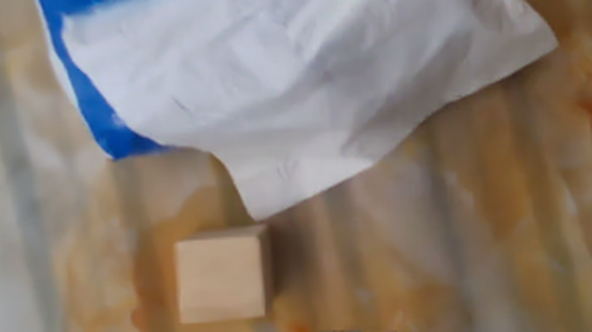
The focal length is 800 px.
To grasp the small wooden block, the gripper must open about 3.3 cm.
